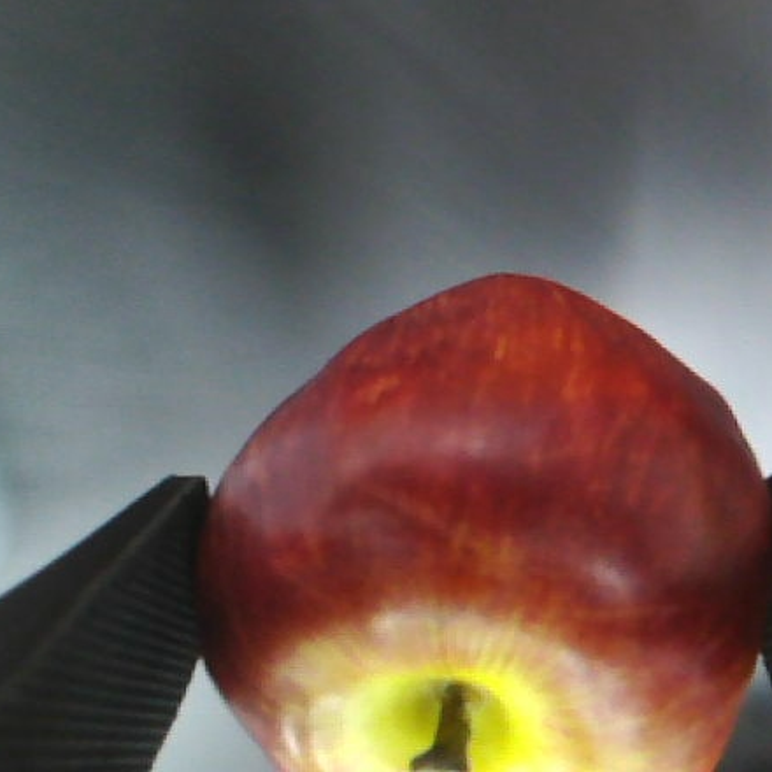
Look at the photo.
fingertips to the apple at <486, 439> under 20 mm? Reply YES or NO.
NO
